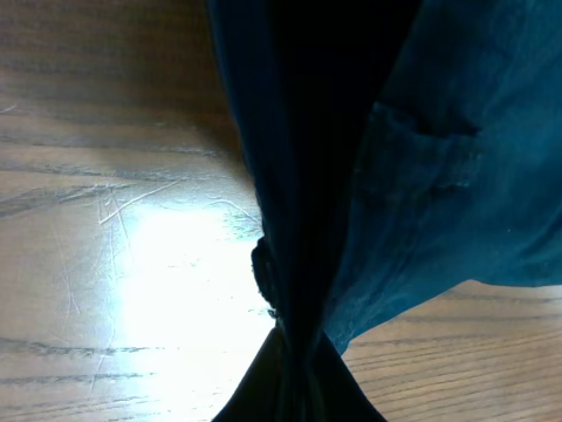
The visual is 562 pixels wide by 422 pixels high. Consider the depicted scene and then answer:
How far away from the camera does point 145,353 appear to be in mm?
167

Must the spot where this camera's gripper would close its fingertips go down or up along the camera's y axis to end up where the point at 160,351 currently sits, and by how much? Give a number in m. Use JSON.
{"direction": "down", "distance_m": 0.027}

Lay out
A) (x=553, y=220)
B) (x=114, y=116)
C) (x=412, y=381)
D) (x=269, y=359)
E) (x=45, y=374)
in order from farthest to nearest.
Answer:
(x=412, y=381)
(x=553, y=220)
(x=45, y=374)
(x=114, y=116)
(x=269, y=359)

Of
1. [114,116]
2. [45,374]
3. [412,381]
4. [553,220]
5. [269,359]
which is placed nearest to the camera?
[269,359]

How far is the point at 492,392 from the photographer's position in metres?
0.227

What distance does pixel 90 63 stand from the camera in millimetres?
129

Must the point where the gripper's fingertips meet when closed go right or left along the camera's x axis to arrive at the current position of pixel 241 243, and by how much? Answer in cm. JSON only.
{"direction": "left", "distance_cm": 2.0}

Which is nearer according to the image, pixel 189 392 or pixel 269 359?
pixel 269 359

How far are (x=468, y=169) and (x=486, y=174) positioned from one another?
0.034 ft

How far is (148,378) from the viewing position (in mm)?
171

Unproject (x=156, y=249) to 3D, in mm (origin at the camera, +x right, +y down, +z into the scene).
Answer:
(-50, 15, 154)

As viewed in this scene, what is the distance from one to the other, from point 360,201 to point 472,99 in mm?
67

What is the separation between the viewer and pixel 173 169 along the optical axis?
14.6 centimetres

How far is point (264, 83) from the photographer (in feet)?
0.470

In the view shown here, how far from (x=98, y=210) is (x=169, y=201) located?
0.084 ft

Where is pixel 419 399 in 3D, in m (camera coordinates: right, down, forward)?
(0.080, 0.108, 0.214)

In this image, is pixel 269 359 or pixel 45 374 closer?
pixel 269 359

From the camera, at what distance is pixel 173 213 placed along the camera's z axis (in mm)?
151

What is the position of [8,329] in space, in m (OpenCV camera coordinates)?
(-0.106, 0.046, 0.152)

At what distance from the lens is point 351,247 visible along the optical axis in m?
0.168

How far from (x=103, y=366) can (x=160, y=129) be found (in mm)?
104

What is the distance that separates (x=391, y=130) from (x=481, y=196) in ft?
0.193

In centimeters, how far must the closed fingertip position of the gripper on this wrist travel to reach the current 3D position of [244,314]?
8.0

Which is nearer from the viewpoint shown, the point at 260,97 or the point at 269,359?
the point at 269,359

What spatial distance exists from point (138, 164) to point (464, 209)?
0.472 feet

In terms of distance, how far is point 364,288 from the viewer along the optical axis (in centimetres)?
17.3

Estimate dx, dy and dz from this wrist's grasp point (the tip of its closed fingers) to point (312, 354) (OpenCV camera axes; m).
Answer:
(0.003, -0.005, -0.017)
